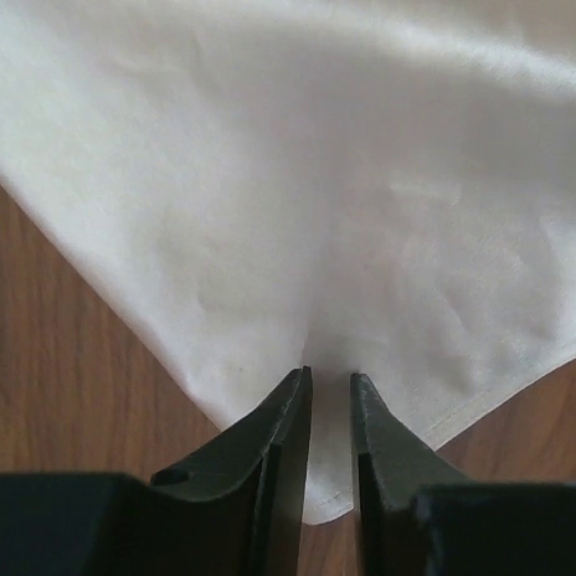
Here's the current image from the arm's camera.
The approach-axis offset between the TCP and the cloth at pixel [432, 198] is 35 mm.
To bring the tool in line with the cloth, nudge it right.
